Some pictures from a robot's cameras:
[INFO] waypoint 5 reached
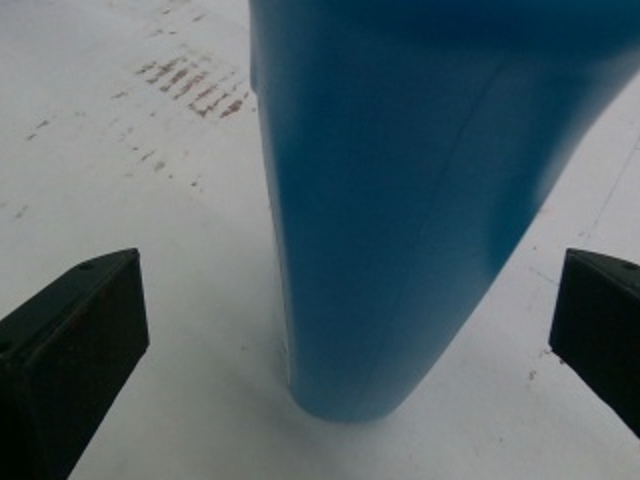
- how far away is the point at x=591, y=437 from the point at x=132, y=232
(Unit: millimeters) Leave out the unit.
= 204
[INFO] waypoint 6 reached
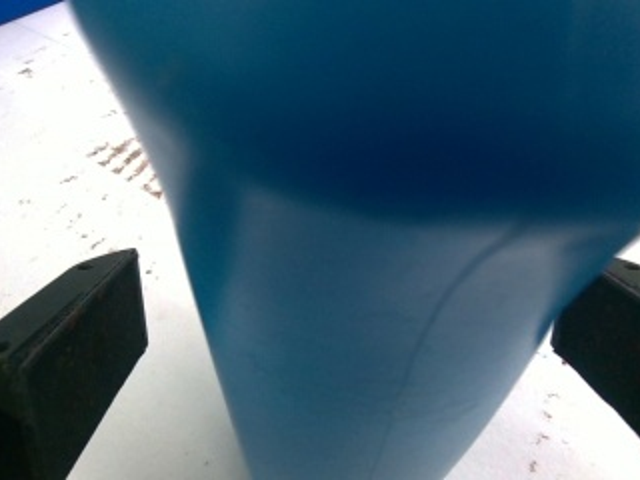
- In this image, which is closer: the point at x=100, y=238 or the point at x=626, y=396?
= point at x=626, y=396
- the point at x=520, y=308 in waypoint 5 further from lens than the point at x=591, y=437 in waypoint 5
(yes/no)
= yes
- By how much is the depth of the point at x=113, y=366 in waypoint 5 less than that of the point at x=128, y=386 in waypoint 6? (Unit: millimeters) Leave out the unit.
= 84
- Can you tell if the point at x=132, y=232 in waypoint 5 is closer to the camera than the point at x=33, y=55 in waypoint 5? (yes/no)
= yes
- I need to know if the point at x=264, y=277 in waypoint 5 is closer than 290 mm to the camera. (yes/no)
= yes
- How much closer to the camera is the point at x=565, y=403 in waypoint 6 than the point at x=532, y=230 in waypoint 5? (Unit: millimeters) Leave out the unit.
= 40
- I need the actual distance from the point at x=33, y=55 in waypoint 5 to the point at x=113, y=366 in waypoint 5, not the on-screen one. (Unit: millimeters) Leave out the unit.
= 274
